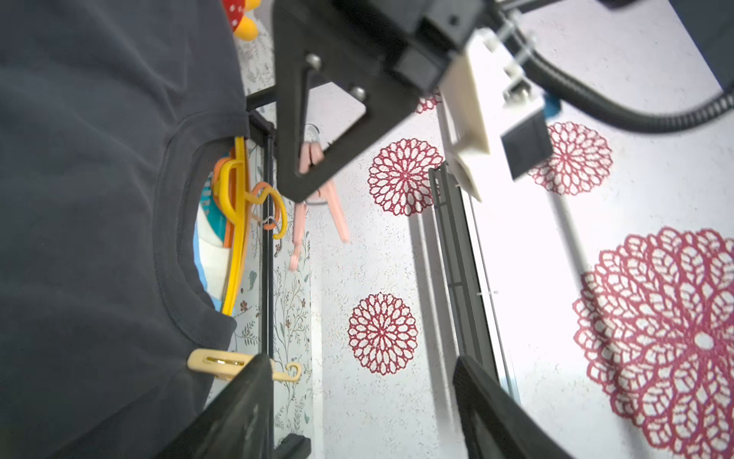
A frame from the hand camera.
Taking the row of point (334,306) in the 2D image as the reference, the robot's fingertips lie below it.
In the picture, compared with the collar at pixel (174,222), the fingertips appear lower.
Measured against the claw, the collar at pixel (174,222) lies left.
